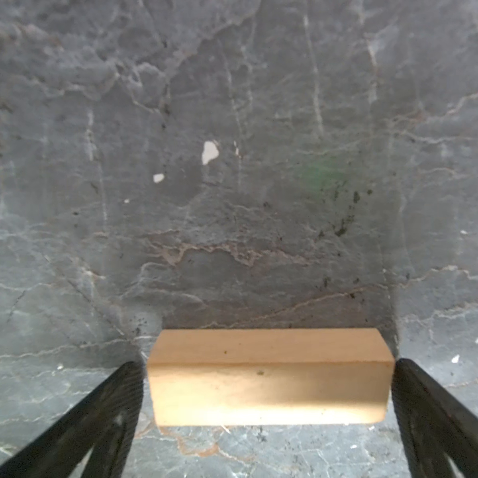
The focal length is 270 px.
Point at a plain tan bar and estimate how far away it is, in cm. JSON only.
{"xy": [269, 375], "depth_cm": 8.1}
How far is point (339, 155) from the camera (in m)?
0.077
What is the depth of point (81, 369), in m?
0.097
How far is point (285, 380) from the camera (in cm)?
8.1
